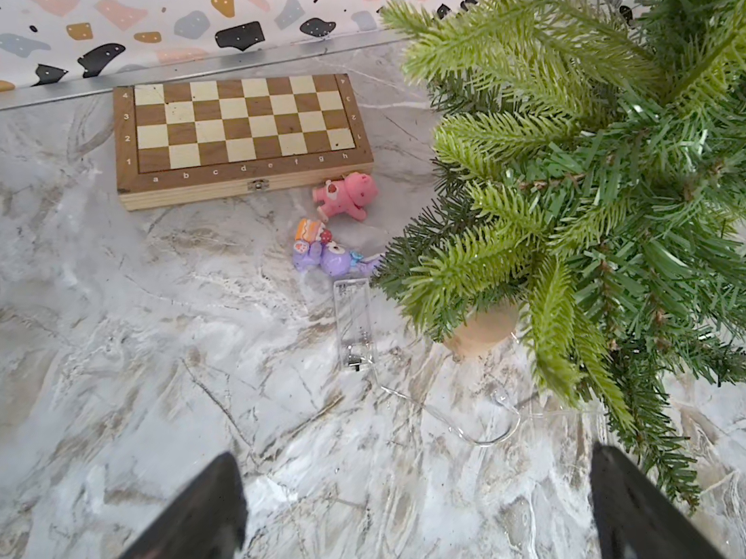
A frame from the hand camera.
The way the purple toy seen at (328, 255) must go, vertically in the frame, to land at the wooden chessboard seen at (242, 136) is up.
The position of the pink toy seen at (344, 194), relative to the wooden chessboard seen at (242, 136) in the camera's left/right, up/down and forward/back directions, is 10.2 cm right, 5.4 cm down and 0.6 cm forward.
